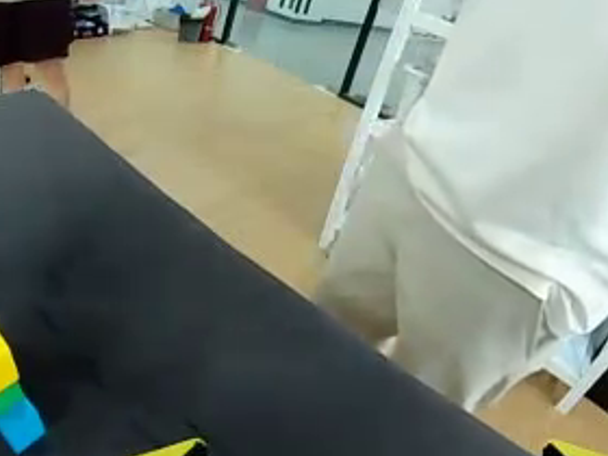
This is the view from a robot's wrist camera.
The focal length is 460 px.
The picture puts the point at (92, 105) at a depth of 2.44 metres.
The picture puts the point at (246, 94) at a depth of 3.08 metres.
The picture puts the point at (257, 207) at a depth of 1.98 metres.
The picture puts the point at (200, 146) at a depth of 2.30 metres.
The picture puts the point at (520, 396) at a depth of 1.37 metres.
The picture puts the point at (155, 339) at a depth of 0.37 metres.
